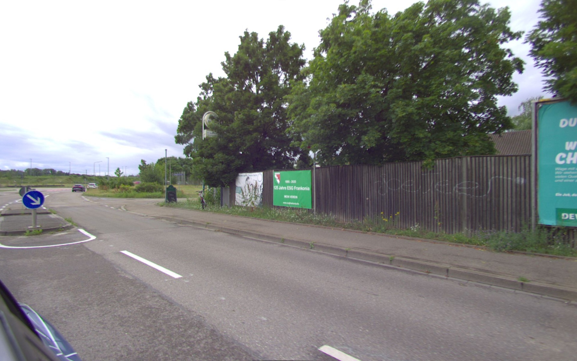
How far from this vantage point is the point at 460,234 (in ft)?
23.5

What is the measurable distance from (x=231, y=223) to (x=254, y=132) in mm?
5393

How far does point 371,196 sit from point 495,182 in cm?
337

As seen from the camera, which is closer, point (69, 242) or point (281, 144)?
point (69, 242)

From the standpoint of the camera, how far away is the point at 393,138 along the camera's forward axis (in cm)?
846

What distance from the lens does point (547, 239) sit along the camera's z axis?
19.7ft

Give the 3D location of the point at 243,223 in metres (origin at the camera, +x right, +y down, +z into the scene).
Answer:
(-1.50, 1.58, 11.08)

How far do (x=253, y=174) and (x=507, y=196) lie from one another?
1042cm

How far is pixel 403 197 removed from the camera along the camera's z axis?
870cm

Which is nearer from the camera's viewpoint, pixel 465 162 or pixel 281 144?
pixel 465 162

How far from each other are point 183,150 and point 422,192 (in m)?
22.4

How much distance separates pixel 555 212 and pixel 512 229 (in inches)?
32.2

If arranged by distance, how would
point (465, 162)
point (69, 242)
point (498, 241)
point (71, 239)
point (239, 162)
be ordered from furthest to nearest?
1. point (239, 162)
2. point (71, 239)
3. point (69, 242)
4. point (465, 162)
5. point (498, 241)

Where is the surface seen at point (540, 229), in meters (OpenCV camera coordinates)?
(5.39, 1.02, 6.29)

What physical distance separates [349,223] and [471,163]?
364 centimetres

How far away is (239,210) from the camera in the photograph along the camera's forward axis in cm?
1440

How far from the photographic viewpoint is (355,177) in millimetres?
10048

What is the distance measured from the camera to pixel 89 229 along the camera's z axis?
33.4ft

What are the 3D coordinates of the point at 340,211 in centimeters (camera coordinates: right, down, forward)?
(198, 109, 1062)

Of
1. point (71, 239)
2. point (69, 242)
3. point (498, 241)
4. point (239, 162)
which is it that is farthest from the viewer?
point (239, 162)

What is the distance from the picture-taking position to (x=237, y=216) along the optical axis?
42.6 ft

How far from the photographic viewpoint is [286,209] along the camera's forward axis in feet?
42.2

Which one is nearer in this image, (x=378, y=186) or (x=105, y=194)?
(x=378, y=186)
